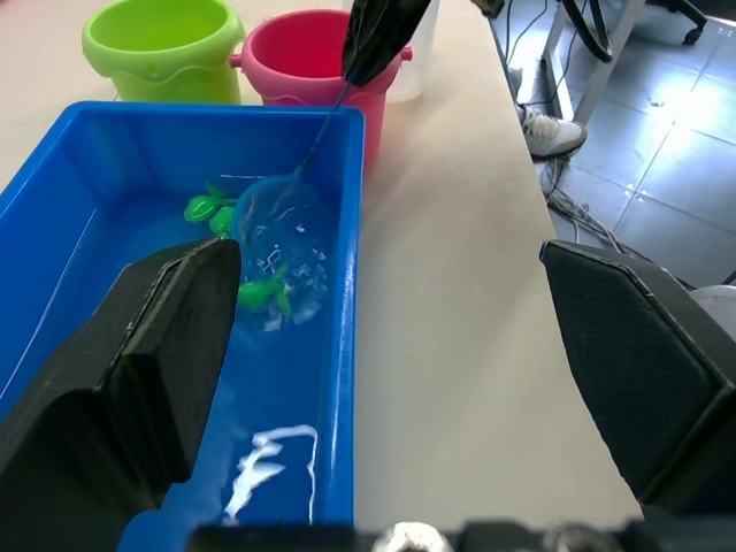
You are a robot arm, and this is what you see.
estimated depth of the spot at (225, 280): 0.088 m.
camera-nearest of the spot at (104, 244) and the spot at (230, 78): The spot at (104, 244).
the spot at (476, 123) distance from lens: 0.431 m.
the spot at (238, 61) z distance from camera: 0.322 m.
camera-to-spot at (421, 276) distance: 0.311 m.
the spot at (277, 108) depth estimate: 0.283 m.
